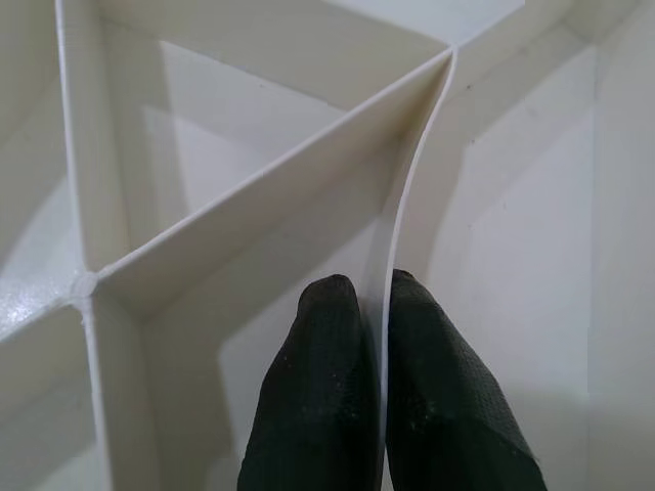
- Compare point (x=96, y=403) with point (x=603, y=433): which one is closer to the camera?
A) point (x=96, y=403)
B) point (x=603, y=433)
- A) point (x=96, y=403)
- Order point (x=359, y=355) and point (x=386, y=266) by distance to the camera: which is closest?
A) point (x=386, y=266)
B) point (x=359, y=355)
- B) point (x=359, y=355)
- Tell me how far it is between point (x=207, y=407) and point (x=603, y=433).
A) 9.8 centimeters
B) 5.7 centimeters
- A) 9.8 centimeters
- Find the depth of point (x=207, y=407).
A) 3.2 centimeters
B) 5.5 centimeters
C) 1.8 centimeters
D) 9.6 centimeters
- D) 9.6 centimeters
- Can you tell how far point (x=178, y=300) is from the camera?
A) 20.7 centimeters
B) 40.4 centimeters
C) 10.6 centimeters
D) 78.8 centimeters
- C) 10.6 centimeters
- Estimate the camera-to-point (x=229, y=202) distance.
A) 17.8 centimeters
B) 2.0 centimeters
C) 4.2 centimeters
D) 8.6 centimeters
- D) 8.6 centimeters
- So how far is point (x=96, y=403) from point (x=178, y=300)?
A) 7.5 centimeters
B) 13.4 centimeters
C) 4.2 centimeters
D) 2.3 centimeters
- C) 4.2 centimeters
